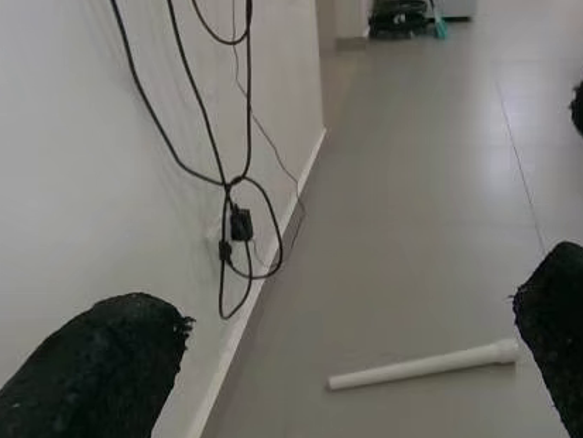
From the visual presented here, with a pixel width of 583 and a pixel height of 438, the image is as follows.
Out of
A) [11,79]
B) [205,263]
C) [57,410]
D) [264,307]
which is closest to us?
[57,410]

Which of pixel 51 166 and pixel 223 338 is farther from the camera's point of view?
pixel 223 338

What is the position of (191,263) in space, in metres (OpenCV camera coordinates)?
(-0.159, 0.072, 0.930)

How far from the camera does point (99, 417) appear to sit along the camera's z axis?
0.073 metres

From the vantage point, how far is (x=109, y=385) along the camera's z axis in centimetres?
7.7

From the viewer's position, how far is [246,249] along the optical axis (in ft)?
3.829

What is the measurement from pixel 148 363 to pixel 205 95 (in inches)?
35.61

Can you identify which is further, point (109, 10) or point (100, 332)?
point (109, 10)

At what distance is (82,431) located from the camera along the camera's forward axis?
0.226ft

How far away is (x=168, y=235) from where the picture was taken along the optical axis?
846mm

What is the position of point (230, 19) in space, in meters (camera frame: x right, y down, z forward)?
(-0.108, -0.357, 1.070)

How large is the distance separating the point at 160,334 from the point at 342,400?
1002mm

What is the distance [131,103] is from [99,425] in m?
0.693

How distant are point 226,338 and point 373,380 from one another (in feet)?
0.951

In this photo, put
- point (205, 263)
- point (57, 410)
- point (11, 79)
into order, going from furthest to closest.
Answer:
point (205, 263) > point (11, 79) > point (57, 410)

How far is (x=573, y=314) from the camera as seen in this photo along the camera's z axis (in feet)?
0.281

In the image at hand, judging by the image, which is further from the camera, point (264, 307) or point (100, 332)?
point (264, 307)

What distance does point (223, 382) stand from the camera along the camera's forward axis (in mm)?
1060

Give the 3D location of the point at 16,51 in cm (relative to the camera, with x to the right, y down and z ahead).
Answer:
(-24.5, -14.8, 53.5)

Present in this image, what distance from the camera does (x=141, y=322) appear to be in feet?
0.294

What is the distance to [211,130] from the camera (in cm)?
99.1

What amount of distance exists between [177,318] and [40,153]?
51.3 centimetres

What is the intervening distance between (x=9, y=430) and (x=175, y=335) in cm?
4.4
